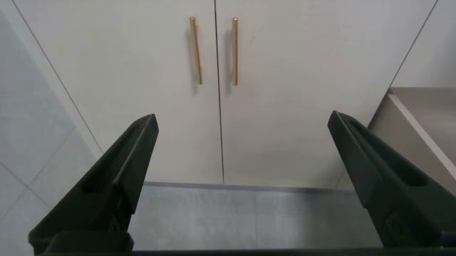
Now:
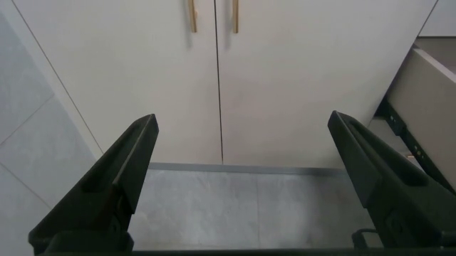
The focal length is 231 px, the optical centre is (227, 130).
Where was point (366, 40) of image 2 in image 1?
[348, 86]
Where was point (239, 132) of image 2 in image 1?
[238, 158]
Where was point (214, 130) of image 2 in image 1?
[216, 156]
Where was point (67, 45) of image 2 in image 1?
[88, 89]
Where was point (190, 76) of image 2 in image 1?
[195, 114]
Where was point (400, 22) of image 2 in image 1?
[377, 73]
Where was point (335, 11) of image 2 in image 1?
[321, 65]
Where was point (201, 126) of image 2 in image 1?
[205, 153]
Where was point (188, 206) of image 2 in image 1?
[192, 222]
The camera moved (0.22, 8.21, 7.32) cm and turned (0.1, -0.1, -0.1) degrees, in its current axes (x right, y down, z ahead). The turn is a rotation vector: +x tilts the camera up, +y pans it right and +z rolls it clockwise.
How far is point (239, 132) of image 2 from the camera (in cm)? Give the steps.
Same point in image 1: (238, 158)
Lens distortion: small
Without the rotation = (238, 158) rotated by (-0.1, 0.1, 0.1) degrees = (238, 158)
Parallax in y = 158 − 132 = 26 px
Pixels from centre = 158 − 130 = 28 px
Depth = (focal length × move down − pixels from centre × move ahead) / parallax = (231 × 8.21 − 28 × 7.32) / 26 = (1896.51 − 204.96) / 26 = 1691.55 / 26 = 65.1 cm
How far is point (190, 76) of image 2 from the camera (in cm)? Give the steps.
Same point in image 1: (195, 114)
Lens distortion: small
Without the rotation = (195, 114) rotated by (-0.1, 0.1, 0.1) degrees = (195, 114)
Parallax in y = 114 − 76 = 38 px
Pixels from centre = 114 − 130 = -16 px
Depth = (focal length × move down − pixels from centre × move ahead) / parallax = (231 × 8.21 − (-16) × 7.32) / 38 = (1896.51 − (-117.12)) / 38 = 2013.63 / 38 = 53.0 cm
